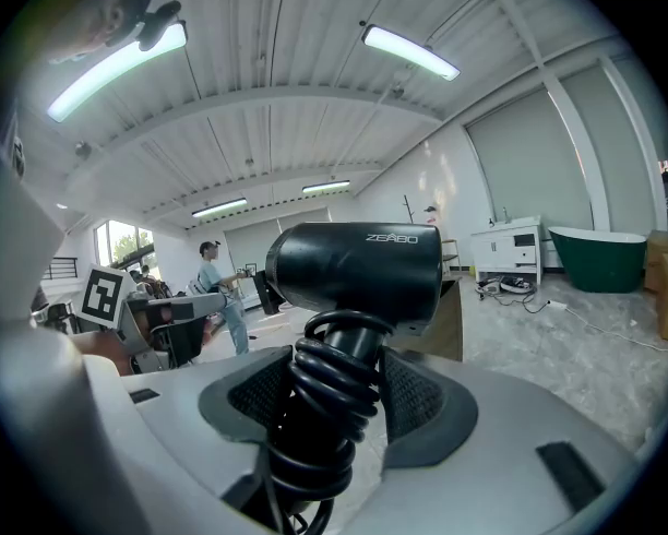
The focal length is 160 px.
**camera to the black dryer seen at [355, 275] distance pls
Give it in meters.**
Around 0.10 metres

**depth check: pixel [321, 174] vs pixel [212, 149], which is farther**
Pixel [321, 174]

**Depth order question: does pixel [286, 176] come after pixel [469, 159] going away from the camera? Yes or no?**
Yes

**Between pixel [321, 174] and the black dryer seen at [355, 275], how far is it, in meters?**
Around 3.91 metres

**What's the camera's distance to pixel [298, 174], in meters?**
Around 3.22 metres

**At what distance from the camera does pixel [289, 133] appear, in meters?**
Around 2.07 metres

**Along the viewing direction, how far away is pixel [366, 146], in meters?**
Around 2.96 metres

